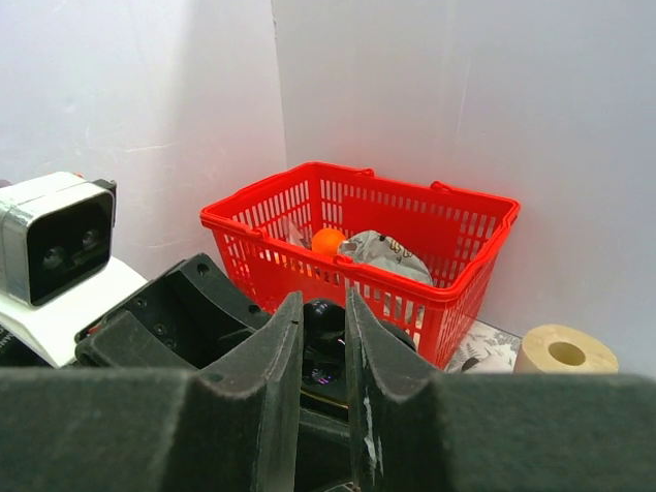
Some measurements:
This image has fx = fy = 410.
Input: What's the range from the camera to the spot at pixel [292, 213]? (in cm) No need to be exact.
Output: From where the picture was taken, the spot at pixel [292, 213] is about 86 cm away.
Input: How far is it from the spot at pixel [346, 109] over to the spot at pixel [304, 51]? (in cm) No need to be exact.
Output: distance from the spot at pixel [346, 109] to the spot at pixel [304, 51] is roughly 15 cm
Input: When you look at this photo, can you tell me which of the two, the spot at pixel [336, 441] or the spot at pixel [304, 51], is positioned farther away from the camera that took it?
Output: Out of the spot at pixel [336, 441] and the spot at pixel [304, 51], the one further from the camera is the spot at pixel [304, 51].
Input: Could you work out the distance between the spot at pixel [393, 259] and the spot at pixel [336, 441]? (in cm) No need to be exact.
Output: The vector from the spot at pixel [393, 259] to the spot at pixel [336, 441] has a length of 56 cm.
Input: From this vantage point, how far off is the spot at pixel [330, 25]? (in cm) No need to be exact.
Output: The range from the camera to the spot at pixel [330, 25] is 77 cm.
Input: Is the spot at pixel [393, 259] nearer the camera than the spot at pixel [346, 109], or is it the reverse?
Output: Comparing how far the spot at pixel [393, 259] and the spot at pixel [346, 109] are from the camera, the nearer is the spot at pixel [393, 259].
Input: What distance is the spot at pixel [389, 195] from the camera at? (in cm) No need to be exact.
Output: The camera is separated from the spot at pixel [389, 195] by 79 cm.
